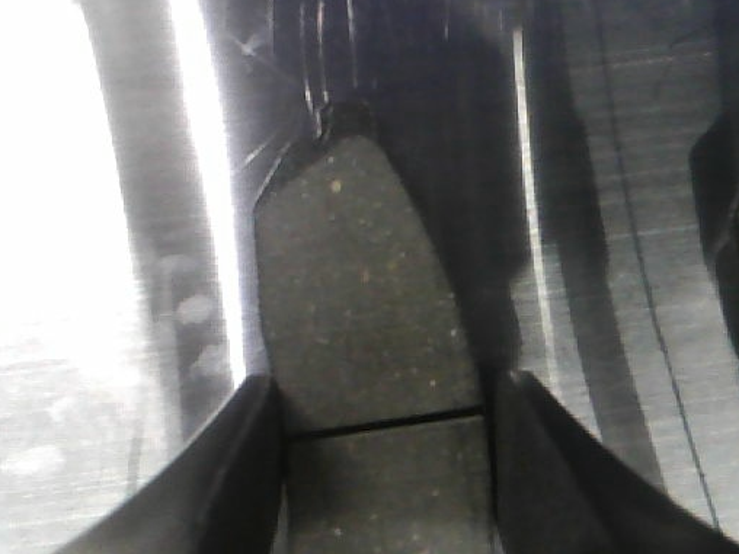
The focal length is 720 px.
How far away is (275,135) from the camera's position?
123 mm

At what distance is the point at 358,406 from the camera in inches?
4.45

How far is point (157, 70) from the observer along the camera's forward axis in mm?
124

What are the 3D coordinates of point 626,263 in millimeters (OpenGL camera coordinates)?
(47, 2, -131)

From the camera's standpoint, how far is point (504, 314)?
0.129m

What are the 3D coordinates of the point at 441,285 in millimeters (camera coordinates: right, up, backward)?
(12, -1, -115)

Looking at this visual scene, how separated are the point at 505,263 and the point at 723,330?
0.041 metres

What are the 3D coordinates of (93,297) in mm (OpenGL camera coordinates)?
(-47, -3, -125)

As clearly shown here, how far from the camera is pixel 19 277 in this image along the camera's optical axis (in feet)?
0.411

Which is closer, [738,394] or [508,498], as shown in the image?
[508,498]

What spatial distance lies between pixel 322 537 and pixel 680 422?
0.238ft

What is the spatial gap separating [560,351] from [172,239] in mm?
73

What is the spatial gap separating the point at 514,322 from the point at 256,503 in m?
0.056

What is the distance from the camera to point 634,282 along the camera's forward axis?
133 millimetres

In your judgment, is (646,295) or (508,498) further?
(646,295)

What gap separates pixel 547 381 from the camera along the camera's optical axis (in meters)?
0.132

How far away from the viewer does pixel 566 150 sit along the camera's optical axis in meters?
0.123

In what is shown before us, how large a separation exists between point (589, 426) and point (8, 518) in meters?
0.105

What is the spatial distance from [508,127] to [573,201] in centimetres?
1.7

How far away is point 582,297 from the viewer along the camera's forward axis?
0.442 ft
